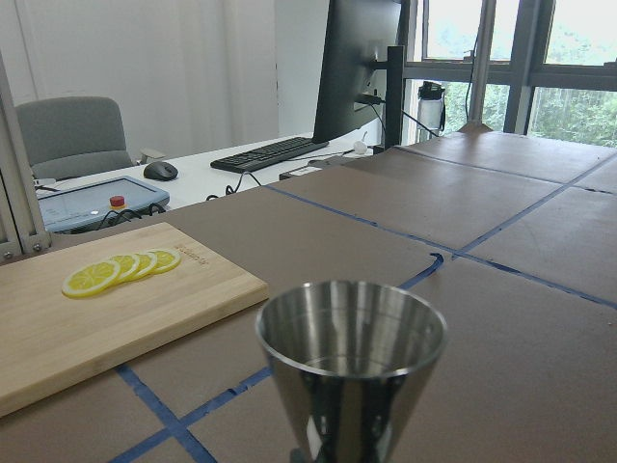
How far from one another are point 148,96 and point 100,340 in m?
2.493

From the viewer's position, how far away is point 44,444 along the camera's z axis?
0.303 metres

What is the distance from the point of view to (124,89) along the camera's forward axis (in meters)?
2.483

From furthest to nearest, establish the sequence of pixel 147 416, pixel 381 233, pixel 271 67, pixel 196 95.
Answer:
1. pixel 196 95
2. pixel 271 67
3. pixel 381 233
4. pixel 147 416

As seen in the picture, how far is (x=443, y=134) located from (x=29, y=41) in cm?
200.1

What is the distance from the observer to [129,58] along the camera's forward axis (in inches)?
96.56

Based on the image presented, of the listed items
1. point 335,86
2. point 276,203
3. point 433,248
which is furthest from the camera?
point 335,86

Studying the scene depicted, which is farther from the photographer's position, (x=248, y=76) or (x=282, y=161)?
(x=248, y=76)

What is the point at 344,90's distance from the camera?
1.031m

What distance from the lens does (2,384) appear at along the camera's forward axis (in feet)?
1.088

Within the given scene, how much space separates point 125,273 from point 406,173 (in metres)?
0.611

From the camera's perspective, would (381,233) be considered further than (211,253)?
Yes

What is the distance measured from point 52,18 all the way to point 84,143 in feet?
2.267

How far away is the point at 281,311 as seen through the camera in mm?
229

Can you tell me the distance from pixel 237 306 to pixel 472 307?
0.237 metres

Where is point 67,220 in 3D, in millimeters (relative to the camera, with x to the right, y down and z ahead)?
(-479, -27, 886)

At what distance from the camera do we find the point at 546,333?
415 mm

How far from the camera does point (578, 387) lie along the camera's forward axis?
1.146 ft

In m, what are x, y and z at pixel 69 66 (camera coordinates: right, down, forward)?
(-1.208, -0.849, 2.257)

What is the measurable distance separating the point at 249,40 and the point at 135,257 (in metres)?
2.155

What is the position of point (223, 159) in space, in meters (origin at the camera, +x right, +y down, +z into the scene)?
(-0.261, -0.226, 1.363)

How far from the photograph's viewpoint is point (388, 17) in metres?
1.147

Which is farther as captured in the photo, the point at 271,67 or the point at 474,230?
the point at 271,67
